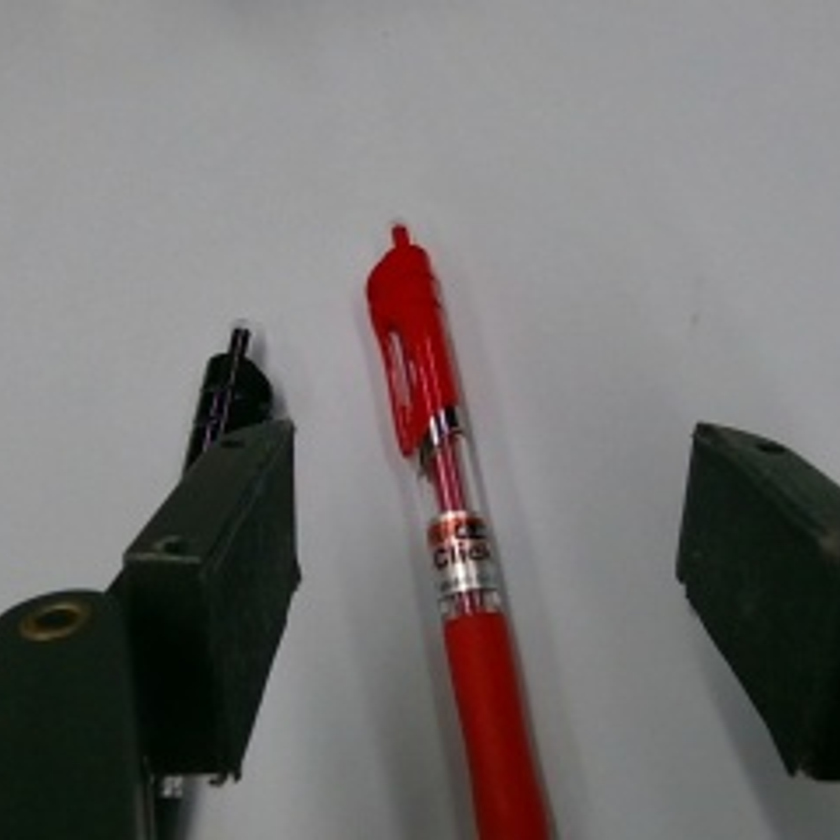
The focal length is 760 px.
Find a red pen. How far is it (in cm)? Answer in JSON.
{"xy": [404, 281], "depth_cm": 17.2}
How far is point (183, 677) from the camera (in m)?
0.071
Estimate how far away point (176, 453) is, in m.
0.166
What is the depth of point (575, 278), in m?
0.181
